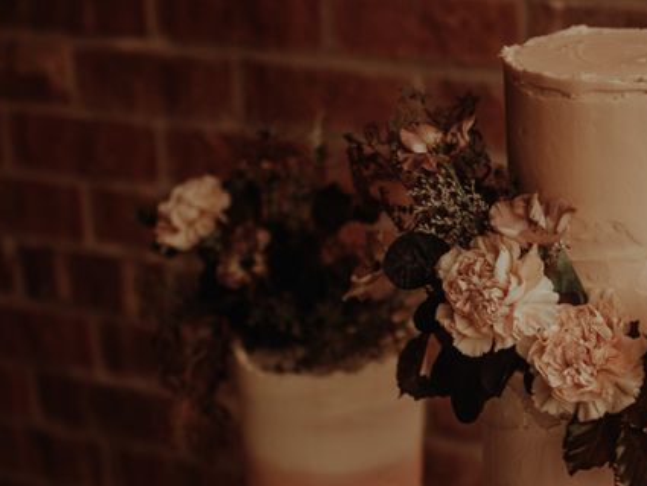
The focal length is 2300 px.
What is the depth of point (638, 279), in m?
1.433
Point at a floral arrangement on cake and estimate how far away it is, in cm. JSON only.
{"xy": [579, 332], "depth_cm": 137.5}
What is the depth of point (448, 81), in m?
1.922
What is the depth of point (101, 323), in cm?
223.3
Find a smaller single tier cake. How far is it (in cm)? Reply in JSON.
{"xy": [329, 468], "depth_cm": 173.5}
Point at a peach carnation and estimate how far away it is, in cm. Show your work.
Location: (586, 361)
Edge pixels: (559, 416), (615, 300)
Apparent span = sqrt((615 - 559)^2 + (416 - 300)^2) = 129 px
Real span: about 7.7 cm
Distance = focal length * real span / apparent span = 2300 * 7.7 / 129 = 137.3 cm
